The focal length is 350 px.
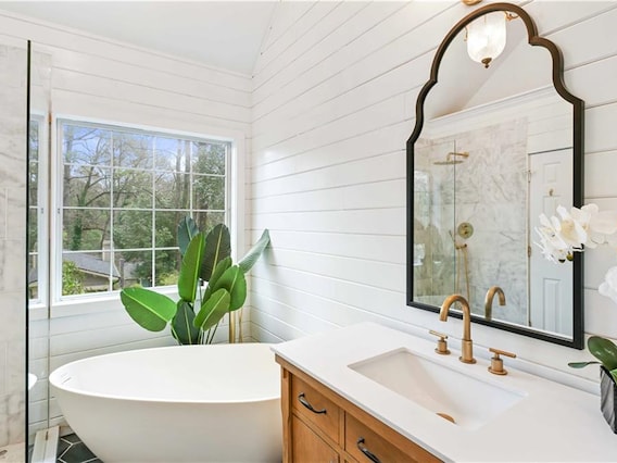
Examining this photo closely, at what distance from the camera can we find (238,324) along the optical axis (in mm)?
2944

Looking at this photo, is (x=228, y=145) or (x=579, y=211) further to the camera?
(x=228, y=145)

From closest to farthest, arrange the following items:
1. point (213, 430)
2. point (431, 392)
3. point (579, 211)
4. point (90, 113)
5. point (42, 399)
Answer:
point (579, 211) → point (431, 392) → point (213, 430) → point (42, 399) → point (90, 113)

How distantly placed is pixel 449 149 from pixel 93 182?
2.42 m

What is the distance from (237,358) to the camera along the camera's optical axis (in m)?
2.42

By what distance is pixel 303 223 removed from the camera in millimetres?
2321

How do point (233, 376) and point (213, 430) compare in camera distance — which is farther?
point (233, 376)

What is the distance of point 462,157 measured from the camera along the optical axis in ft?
4.54

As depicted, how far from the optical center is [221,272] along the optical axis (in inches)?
95.6

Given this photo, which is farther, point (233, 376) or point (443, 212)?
point (233, 376)

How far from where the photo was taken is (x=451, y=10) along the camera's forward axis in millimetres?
1392

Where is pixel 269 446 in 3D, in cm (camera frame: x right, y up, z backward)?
(-19, -105, -170)

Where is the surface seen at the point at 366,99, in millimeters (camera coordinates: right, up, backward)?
(296, 676, -1794)

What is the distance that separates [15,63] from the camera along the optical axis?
2080 millimetres

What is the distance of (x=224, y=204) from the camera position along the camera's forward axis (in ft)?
9.95

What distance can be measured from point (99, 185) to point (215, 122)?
3.33 feet

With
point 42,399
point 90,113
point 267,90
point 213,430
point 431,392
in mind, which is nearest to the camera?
point 431,392

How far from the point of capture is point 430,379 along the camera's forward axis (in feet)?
4.17

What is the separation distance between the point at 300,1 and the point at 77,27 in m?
1.52

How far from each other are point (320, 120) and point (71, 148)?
1.80m

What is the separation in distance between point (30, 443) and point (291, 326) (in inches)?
58.5

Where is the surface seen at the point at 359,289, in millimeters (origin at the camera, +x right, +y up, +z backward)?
(265, -307, -1850)

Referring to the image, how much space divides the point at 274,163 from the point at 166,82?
3.41 ft
